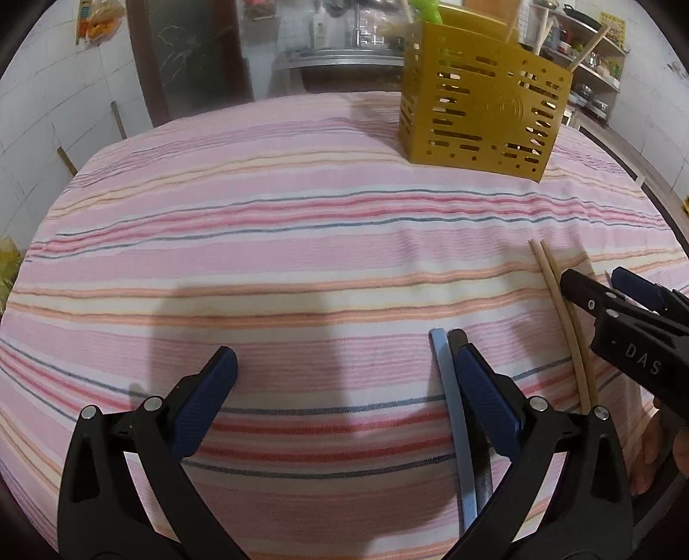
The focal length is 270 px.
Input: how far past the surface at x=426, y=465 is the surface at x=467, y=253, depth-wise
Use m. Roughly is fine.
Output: 0.07 m
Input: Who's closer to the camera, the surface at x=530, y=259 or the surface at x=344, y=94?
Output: the surface at x=530, y=259
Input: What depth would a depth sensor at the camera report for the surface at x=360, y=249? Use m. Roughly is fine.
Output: 0.15 m
